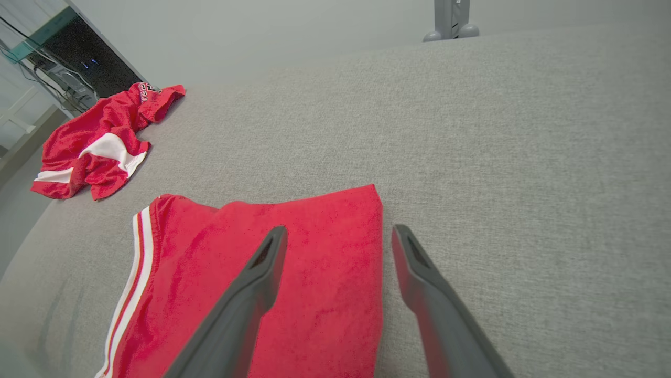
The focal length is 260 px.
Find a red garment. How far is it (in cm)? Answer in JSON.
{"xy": [94, 153], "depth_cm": 33.8}
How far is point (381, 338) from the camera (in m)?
0.155
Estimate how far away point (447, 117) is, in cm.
22.4
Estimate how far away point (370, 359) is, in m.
0.131
